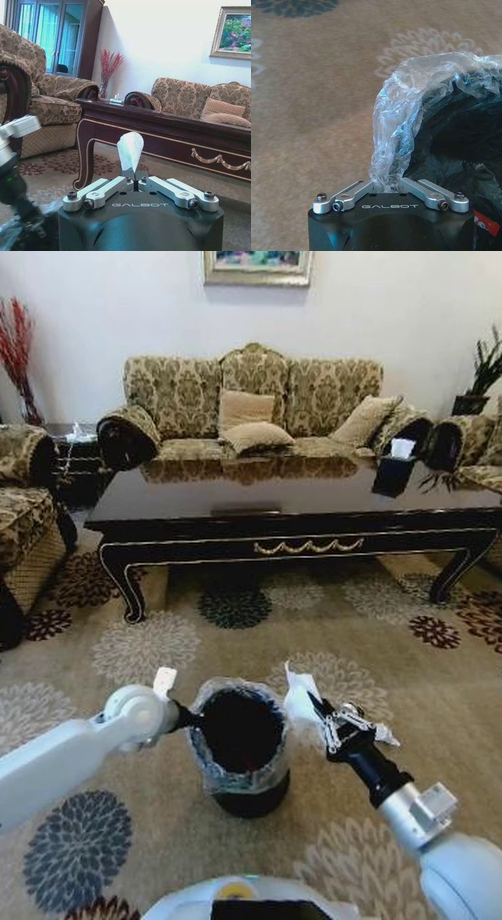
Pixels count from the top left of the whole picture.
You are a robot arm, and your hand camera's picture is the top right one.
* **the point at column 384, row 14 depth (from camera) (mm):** 733
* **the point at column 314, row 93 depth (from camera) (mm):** 534
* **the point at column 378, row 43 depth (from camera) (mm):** 661
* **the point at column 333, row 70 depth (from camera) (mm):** 579
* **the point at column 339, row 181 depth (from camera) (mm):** 444
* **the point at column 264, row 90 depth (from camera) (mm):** 513
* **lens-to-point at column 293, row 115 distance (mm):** 496
